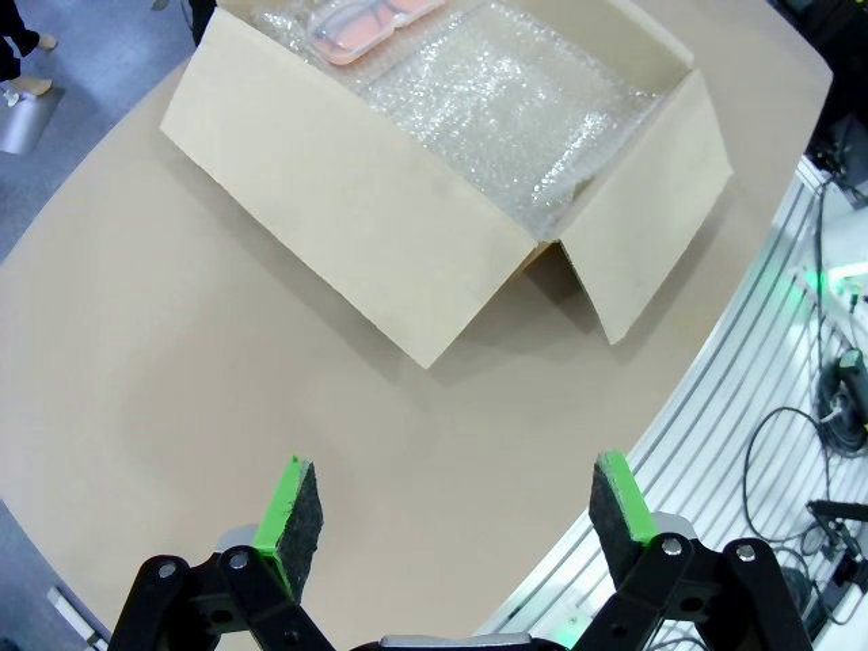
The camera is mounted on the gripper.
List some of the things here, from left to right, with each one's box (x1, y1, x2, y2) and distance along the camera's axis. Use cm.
- cardboard box: [161, 0, 731, 368], 34.6 cm
- clear bubble wrap: [254, 0, 659, 240], 43.2 cm

